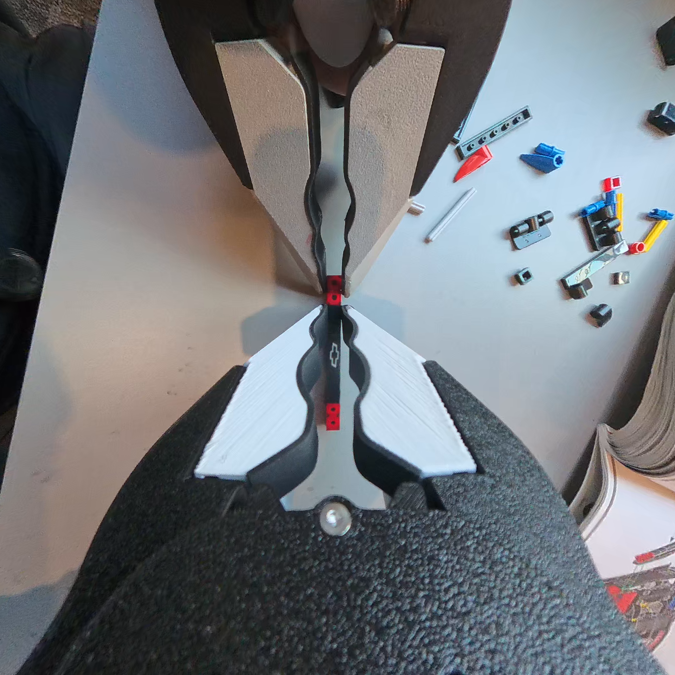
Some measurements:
- Which object lies further away from the lens, point column 235, row 38 or the strip near column 333, row 380?
- the strip near column 333, row 380
- Work out how far point column 518, row 162 is from the camera's viewpoint. Give it in centimeters. Roughly is fine.
- around 17 cm
- What distance separates point column 611, row 160 from the camera (centimeters)? Roughly is fine.
- around 18 cm
- how far is it point column 42, row 431 to point column 301, row 462
Give it in centimeters. Roughly is fine.
- around 17 cm
- If I'm looking through this camera, how far away is point column 141, row 452 (centimeters)? Roughly is fine.
- around 16 cm
